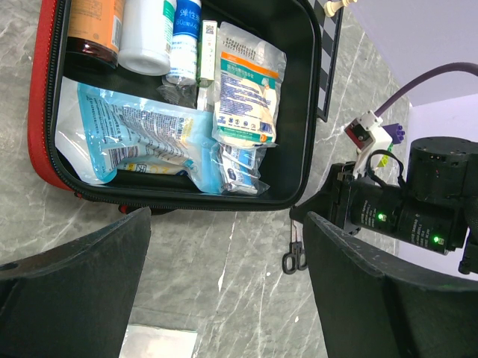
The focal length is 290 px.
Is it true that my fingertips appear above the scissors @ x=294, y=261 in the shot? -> Yes.
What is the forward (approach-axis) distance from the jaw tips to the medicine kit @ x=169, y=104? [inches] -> It's 6.3 in.
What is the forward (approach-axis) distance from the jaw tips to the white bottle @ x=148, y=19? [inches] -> It's 6.8 in.
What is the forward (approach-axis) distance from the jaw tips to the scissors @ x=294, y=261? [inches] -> It's 4.5 in.
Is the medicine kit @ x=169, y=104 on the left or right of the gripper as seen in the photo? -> The answer is left.
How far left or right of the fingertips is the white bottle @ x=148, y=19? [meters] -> Around 0.071 m to the left.
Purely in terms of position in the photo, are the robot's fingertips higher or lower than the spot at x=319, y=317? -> In the photo, the robot's fingertips appear higher than the spot at x=319, y=317.
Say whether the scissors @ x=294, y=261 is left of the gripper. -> no
